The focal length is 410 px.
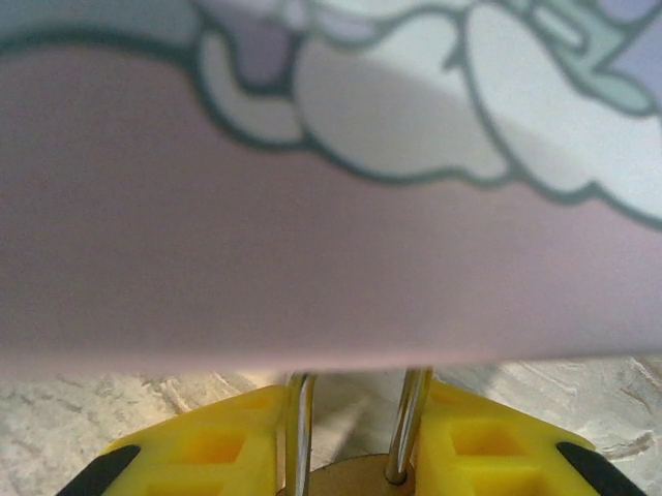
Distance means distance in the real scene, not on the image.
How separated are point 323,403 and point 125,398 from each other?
43 millimetres

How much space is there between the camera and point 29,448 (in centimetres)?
7.8

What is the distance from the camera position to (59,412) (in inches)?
3.12

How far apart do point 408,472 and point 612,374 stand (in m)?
0.094

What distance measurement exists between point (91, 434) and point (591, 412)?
140mm

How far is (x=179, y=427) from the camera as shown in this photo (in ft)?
0.225

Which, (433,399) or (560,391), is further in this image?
(560,391)

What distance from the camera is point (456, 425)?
0.069m

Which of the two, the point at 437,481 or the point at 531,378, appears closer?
the point at 437,481

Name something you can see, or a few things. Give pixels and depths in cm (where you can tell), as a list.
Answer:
- silvery shackle (405, 424): 7.5 cm
- padlock (348, 484)
- pastel tin box (331, 207)

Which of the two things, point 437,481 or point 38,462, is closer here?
point 437,481

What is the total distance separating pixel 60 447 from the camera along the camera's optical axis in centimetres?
7.9

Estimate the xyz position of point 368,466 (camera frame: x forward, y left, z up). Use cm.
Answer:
(9.0, -0.7, -4.8)

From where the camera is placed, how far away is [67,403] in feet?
0.261

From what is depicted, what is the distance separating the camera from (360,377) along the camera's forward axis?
10.1 centimetres

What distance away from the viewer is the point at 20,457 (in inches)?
3.03

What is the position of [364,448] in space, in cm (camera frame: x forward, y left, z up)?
(10.2, -0.7, -5.1)

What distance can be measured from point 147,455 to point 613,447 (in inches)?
5.65
